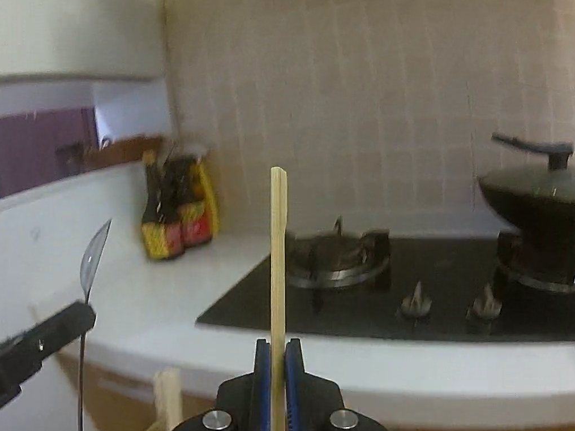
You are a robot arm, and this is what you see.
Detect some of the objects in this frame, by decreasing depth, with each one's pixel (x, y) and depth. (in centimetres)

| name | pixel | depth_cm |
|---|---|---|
| brown wicker basket | [118, 152] | 79.4 |
| dark sauce bottle | [161, 228] | 78.0 |

